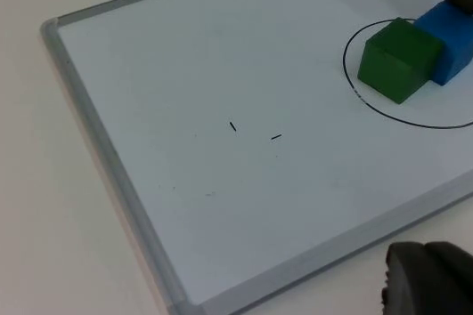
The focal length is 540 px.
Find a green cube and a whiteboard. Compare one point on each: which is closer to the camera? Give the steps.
Green cube: at (402, 53), depth: about 48.7 cm
Whiteboard: at (190, 73), depth: about 55.6 cm
Compare the depths: 48.7 < 55.6
Answer: green cube
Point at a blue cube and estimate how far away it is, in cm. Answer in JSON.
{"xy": [459, 29], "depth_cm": 50.2}
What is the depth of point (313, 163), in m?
0.474
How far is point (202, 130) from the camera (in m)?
0.505
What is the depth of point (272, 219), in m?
0.440
